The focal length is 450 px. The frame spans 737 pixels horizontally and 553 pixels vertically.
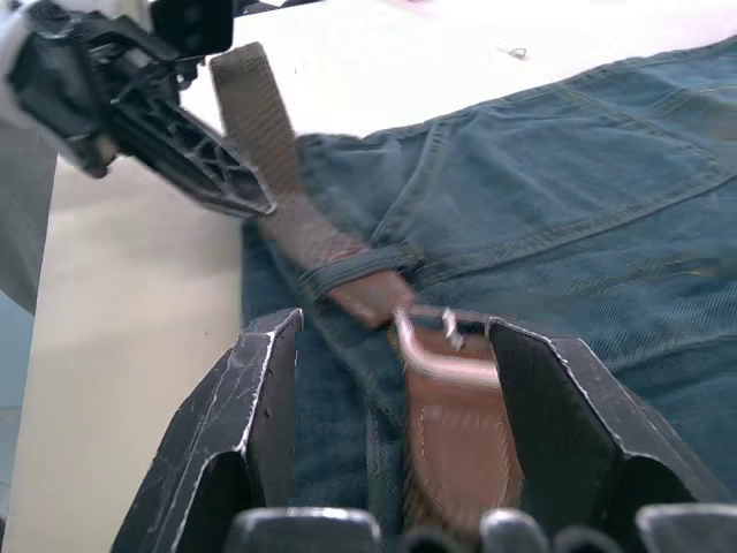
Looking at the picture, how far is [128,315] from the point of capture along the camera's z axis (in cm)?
19.9

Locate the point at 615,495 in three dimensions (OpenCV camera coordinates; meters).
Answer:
(0.033, 0.030, 0.060)

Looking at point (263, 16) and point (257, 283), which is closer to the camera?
point (257, 283)

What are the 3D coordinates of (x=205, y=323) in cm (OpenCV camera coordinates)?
(-7.1, 2.1, 19.2)

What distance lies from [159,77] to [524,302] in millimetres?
180

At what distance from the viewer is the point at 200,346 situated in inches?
7.23

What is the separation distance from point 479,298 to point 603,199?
10.3 centimetres

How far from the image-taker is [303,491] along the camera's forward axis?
13.6 cm

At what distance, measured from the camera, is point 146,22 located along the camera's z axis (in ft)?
0.639

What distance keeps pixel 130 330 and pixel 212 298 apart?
0.036 meters

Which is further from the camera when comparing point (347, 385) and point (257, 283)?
point (257, 283)

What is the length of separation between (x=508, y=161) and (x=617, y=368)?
0.487 feet

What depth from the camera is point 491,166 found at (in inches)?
10.16

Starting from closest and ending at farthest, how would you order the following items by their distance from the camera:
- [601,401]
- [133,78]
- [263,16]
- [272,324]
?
1. [601,401]
2. [272,324]
3. [133,78]
4. [263,16]

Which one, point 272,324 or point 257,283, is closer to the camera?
point 272,324

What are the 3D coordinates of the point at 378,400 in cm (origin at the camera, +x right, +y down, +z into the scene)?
(0.3, 4.2, 15.0)

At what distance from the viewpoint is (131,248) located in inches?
9.25

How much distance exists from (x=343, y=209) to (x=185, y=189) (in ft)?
0.252

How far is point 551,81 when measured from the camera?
0.362 m

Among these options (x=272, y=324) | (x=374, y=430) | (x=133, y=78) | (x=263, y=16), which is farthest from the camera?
(x=263, y=16)

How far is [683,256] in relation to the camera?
0.193 meters

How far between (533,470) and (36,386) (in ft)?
0.608

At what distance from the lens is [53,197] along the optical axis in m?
0.279
